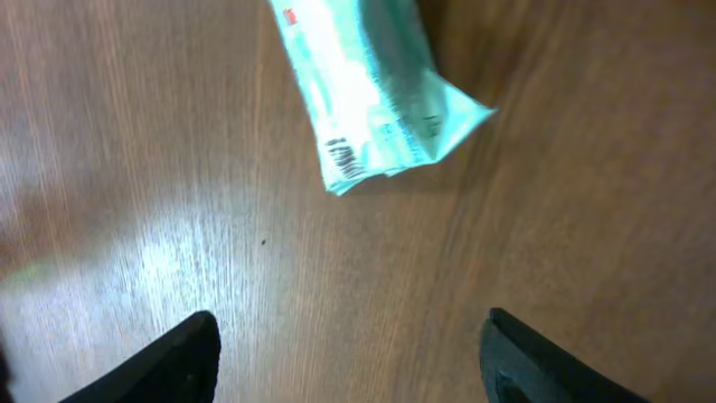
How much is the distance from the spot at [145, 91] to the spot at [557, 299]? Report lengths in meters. 0.251 meters.
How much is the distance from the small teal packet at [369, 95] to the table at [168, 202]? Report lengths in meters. 0.141 meters.
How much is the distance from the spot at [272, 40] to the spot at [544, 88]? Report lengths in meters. 0.127 meters.
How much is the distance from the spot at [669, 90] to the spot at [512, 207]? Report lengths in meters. 0.083 meters.
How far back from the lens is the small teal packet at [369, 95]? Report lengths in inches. 5.3 inches.
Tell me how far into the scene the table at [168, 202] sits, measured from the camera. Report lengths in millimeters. 209 millimeters.
